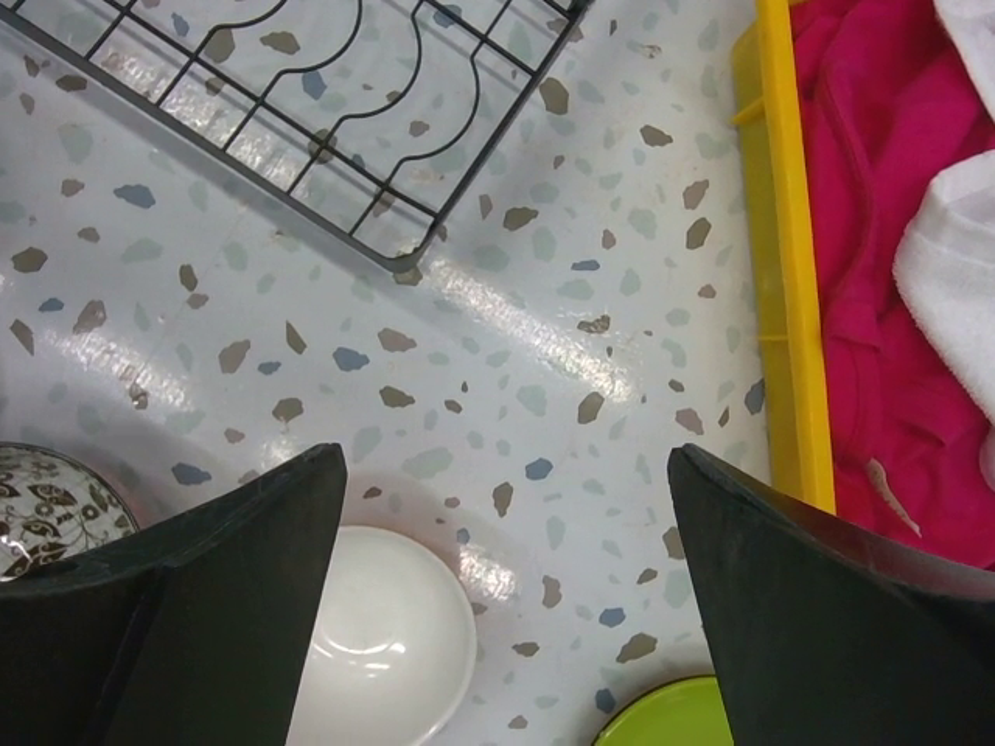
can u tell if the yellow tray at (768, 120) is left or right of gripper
right
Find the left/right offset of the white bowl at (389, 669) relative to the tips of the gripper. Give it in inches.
left: 2.6 inches
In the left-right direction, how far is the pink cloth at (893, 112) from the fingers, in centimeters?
right: 19.0 centimeters
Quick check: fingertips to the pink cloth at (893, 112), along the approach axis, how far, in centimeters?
around 21.2 centimeters
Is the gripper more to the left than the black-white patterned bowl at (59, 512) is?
no
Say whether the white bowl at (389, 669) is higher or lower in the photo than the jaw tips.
lower
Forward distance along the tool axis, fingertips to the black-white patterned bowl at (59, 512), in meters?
around 0.061 meters
